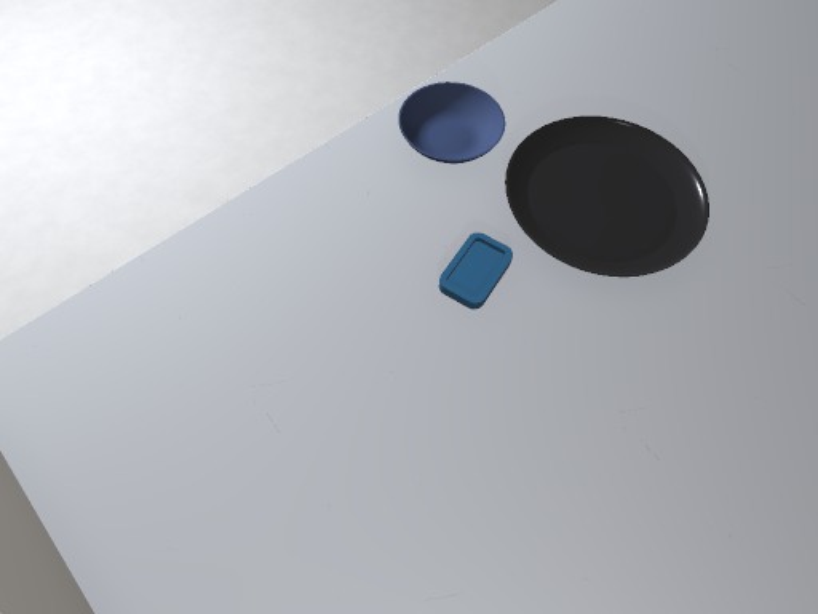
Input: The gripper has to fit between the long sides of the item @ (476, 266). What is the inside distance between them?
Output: about 46 mm
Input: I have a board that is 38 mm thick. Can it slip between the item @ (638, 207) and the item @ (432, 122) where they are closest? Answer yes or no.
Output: no
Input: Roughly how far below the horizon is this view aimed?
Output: about 61°
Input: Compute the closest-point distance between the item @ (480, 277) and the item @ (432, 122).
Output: about 107 mm
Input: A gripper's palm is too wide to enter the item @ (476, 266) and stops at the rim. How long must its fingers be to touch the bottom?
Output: about 8 mm
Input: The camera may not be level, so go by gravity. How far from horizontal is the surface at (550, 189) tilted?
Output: about 0°
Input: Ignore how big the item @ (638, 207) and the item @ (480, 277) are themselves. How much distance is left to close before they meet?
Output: about 28 mm
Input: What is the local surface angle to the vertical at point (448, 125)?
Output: about 89°
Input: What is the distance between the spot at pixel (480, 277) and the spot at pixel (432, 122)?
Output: about 277 mm
